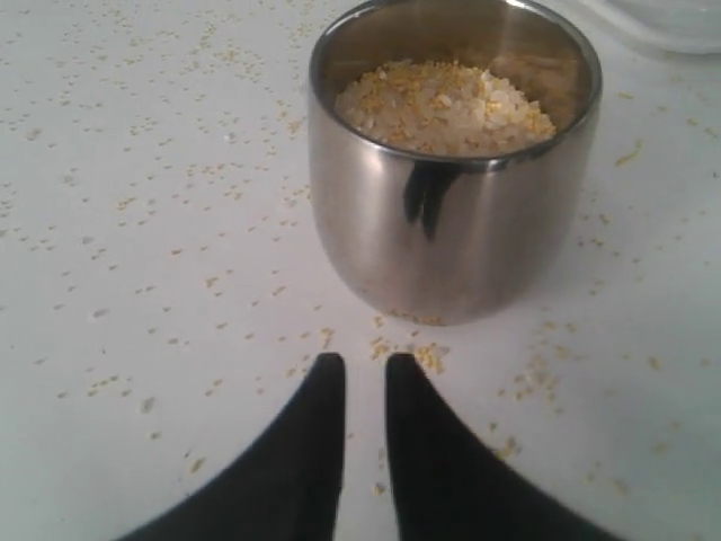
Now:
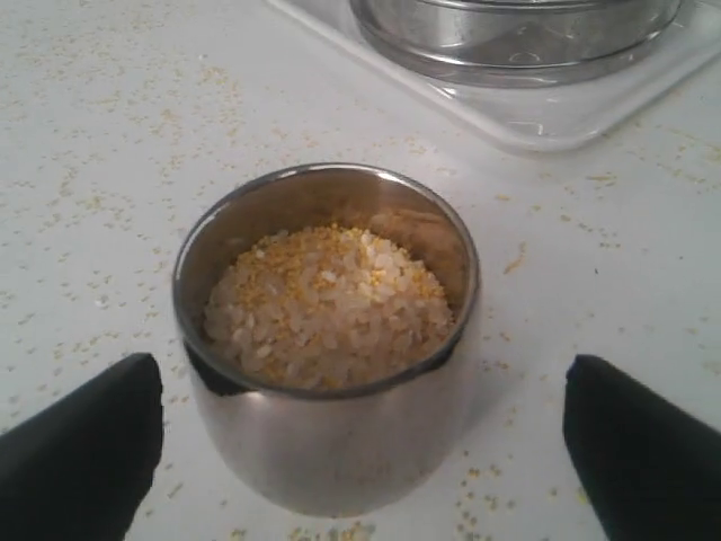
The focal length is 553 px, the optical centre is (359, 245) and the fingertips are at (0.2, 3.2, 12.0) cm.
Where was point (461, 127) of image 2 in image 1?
[593, 24]
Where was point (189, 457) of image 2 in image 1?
[295, 265]
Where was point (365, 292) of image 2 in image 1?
[478, 117]
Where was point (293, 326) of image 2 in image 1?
[407, 132]
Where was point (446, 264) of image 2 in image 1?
[561, 109]
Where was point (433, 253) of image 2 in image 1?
[549, 98]
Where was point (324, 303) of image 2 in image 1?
[438, 119]
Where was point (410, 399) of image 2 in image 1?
[507, 190]
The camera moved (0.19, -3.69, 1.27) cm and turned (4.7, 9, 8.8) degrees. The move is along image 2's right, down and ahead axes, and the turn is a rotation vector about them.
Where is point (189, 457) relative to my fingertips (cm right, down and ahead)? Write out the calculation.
In image 1: (295, 265)
Lens distortion: small
Corrected for the turn = (295, 265) rotated by (-4.7, -9, -8.8) degrees = (212, 329)
Shift in y = 329 - 457 = -128 px
Pixels from centre = 329 - 245 = 84 px
Depth = (focal length * move down - pixels from centre * move ahead) / shift = (553 * (-3.69) - 84 * 1.27) / (-128) = (-2040.57 - 106.68) / (-128) = -2147.25 / (-128) = 16.8 cm
Right of the camera = (x - centre x) * depth / focal length = (189 - 359) * 16.8 / 553 = -5.2 cm
Down from the camera = (y - centre y) * depth / focal length = (457 - 245) * 16.8 / 553 = 6.4 cm
Offset = (right, down, depth) - fingertips = (-5.2, 6.4, 16.8) - (0.2, 3.2, 12.0) = (-5.4, 3.2, 4.8) cm
Between the fingers? no
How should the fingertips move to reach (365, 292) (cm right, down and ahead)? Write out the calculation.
In image 1: (478, 117)
Lens distortion: small
Corrected for the turn = (478, 117) rotated by (-4.7, -9, -8.8) degrees = (372, 156)
Shift in y = 156 - 292 = -136 px
Pixels from centre = 156 - 245 = -89 px
Depth = (focal length * move down - pixels from centre * move ahead) / shift = (553 * (-3.69) - (-89) * 1.27) / (-136) = (-2040.57 - (-113.03)) / (-136) = -1927.54 / (-136) = 14.2 cm
Right of the camera = (x - centre x) * depth / focal length = (365 - 359) * 14.2 / 553 = 0.2 cm
Down from the camera = (y - centre y) * depth / focal length = (292 - 245) * 14.2 / 553 = 1.2 cm
Offset = (right, down, depth) - fingertips = (0.2, 1.2, 14.2) - (0.2, 3.2, 12.0) = (0.0, -2.0, 2.2) cm
Between the fingers? no
